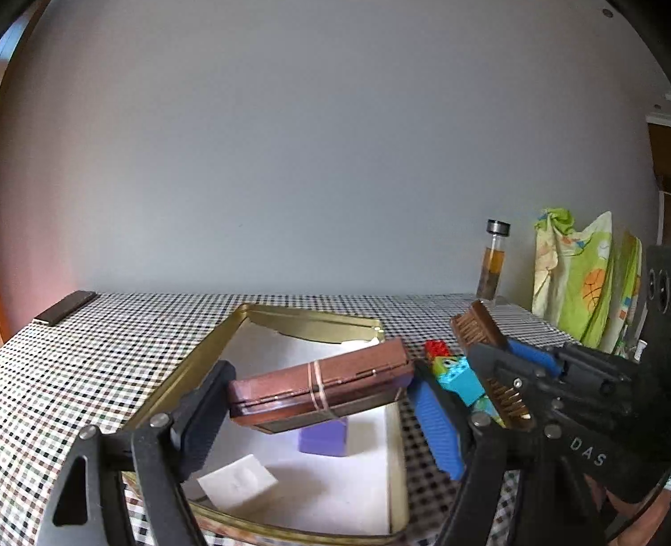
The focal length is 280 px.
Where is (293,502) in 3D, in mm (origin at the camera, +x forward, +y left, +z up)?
(139, 27, -159)

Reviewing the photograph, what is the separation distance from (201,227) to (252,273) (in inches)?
5.61

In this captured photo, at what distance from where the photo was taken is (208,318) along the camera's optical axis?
1.357 feet

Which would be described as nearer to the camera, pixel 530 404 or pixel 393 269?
pixel 530 404

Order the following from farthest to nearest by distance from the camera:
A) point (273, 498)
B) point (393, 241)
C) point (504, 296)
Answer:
point (504, 296)
point (393, 241)
point (273, 498)

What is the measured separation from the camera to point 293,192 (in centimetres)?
52.0

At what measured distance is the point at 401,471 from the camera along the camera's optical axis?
13.4 cm

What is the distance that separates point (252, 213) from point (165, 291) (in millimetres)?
252

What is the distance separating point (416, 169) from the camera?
56.5 cm

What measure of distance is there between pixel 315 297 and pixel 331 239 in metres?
0.125

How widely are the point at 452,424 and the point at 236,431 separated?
200 millimetres

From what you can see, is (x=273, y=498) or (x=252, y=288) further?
(x=252, y=288)

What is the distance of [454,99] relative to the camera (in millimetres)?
539

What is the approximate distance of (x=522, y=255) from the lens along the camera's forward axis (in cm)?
70.9

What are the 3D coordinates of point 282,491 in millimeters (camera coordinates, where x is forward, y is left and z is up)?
(146, 36, -156)

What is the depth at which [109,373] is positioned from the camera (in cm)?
22.7

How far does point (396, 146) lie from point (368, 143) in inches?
2.56

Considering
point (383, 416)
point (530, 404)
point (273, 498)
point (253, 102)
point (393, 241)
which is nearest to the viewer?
point (530, 404)

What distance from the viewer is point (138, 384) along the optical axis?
0.228 metres

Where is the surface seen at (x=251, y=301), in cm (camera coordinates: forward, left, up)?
(50.7, 16.2, -5.3)

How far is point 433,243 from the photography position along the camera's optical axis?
622mm

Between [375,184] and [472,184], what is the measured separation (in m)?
0.275
